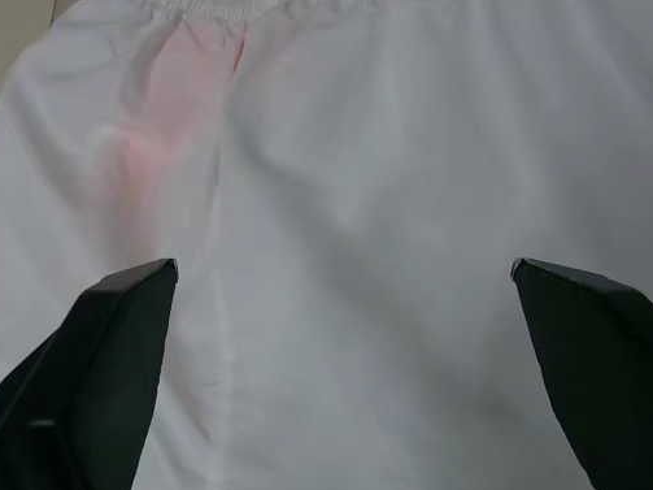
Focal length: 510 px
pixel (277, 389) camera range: 179 mm
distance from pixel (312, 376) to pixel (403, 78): 114 mm
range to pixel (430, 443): 156 mm
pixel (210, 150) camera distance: 218 mm
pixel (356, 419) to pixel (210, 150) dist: 125 mm
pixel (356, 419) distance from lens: 167 mm
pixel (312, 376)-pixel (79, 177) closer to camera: Pixel (312, 376)
